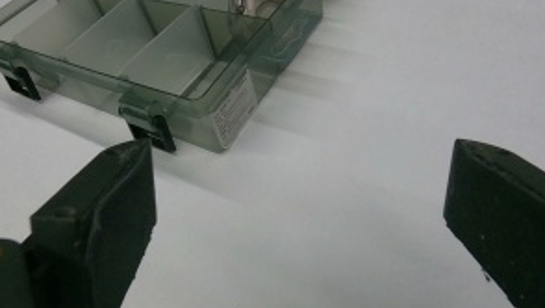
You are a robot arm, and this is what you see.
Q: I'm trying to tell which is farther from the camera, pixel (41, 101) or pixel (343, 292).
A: pixel (41, 101)
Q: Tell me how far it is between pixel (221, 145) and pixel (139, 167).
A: 121 millimetres
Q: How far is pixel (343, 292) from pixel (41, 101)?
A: 227 millimetres
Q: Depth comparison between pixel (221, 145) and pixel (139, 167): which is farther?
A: pixel (221, 145)
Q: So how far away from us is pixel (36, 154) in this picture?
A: 231 millimetres
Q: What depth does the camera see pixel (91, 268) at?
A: 64 millimetres
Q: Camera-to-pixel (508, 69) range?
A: 211 millimetres
